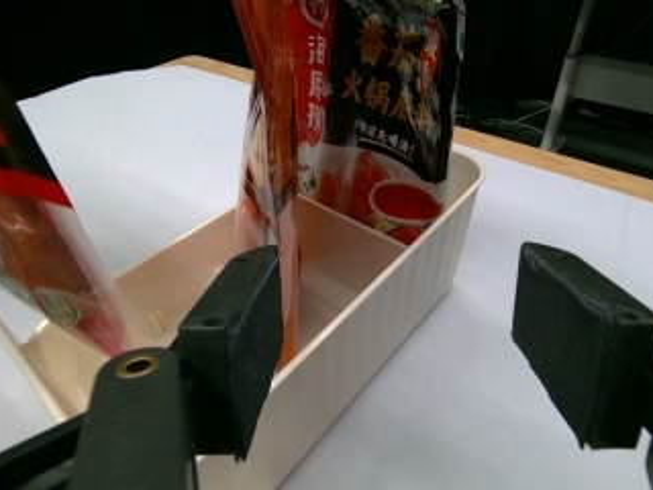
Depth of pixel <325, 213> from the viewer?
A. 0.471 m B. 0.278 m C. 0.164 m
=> B.
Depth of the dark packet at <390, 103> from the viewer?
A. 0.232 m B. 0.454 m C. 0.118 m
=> A.
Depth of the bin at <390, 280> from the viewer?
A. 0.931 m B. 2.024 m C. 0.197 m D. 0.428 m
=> C.
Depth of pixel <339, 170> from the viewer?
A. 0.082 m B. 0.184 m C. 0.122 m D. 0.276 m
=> D.
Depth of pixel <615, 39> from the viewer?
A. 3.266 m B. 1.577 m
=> B.
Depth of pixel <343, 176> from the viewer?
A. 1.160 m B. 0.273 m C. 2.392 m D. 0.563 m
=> B.
